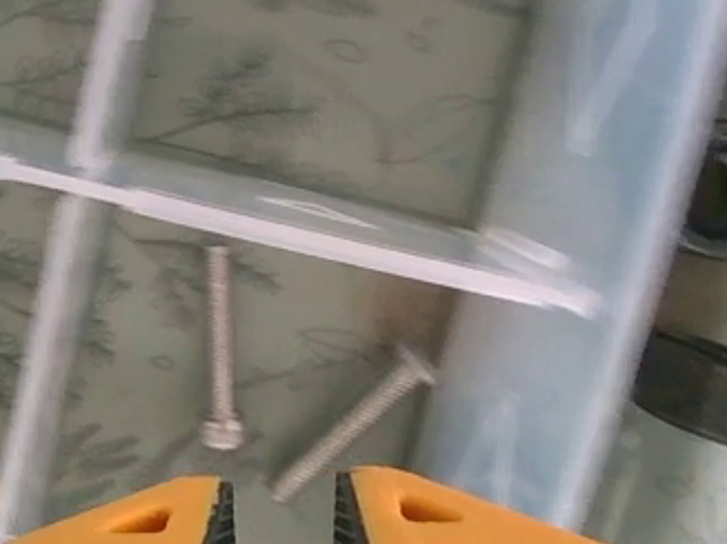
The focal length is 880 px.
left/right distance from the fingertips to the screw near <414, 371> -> Just about 2.4 centimeters to the right.
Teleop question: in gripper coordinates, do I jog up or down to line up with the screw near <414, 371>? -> It's down in the gripper's frame.
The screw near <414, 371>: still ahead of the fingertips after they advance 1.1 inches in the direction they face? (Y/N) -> Y
